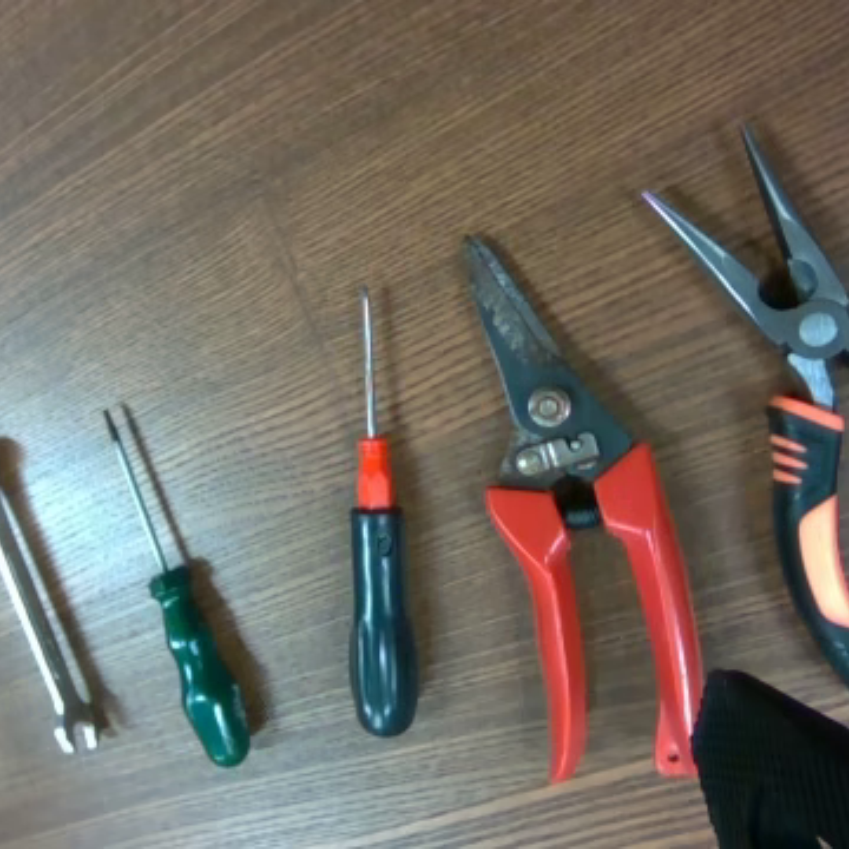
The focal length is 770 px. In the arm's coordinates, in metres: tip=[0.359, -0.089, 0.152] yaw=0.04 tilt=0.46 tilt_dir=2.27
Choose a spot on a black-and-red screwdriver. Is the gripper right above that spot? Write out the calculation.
Black-and-red screwdriver: pixel (383, 604)
Going straight down, the gripper lands at: (470, 494)
Error right in the picture ≈ -0.025 m
Error up in the picture ≈ -0.035 m
Picture right, in the arm's axes = (cos(yaw), sin(yaw)) = (cos(0.04), sin(0.04)) = (0.999, 0.040)
Picture up, in the arm's axes = (-sin(yaw), cos(yaw)) = (-0.040, 0.999)
Move = error right × picture right + error up × picture up = -0.025 × (0.999, 0.040) + (-0.035) × (-0.040, 0.999) = (-0.024, -0.036) m
Target = tip + move = (0.359, -0.089) + (-0.024, -0.036) = (0.335, -0.125) m
Distance to move = √((-0.024)² + (-0.036)²) = 0.043 m
Lined up (within 0.02 m)? 0.043 ≥ 0.02, so no
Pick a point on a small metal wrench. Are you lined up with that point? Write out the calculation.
Small metal wrench: pixel (22, 604)
Going straight down, the gripper lands at: (470, 494)
Error right in the picture ≈ -0.174 m
Error up in the picture ≈ -0.053 m
Picture right, in the arm's axes = (cos(yaw), sin(yaw)) = (cos(0.04), sin(0.04)) = (0.999, 0.040)
Picture up, in the arm's axes = (-sin(yaw), cos(yaw)) = (-0.040, 0.999)
Move = error right × picture right + error up × picture up = -0.174 × (0.999, 0.040) + (-0.053) × (-0.040, 0.999) = (-0.172, -0.060) m
Target = tip + move = (0.359, -0.089) + (-0.172, -0.060) = (0.187, -0.149) m
Distance to move = √((-0.172)² + (-0.060)²) = 0.182 m
Lined up (within 0.02 m)? 0.182 ≥ 0.02, so no
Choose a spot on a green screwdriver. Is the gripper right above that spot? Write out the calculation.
Green screwdriver: pixel (196, 661)
Going straight down, the gripper lands at: (470, 494)
Error right in the picture ≈ -0.095 m
Error up in the picture ≈ -0.063 m
Picture right, in the arm's axes = (cos(yaw), sin(yaw)) = (cos(0.04), sin(0.04)) = (0.999, 0.040)
Picture up, in the arm's axes = (-sin(yaw), cos(yaw)) = (-0.040, 0.999)
Move = error right × picture right + error up × picture up = -0.095 × (0.999, 0.040) + (-0.063) × (-0.040, 0.999) = (-0.092, -0.067) m
Target = tip + move = (0.359, -0.089) + (-0.092, -0.067) = (0.267, -0.156) m
Distance to move = √((-0.092)² + (-0.067)²) = 0.114 m
Lined up (within 0.02 m)? 0.114 ≥ 0.02, so no
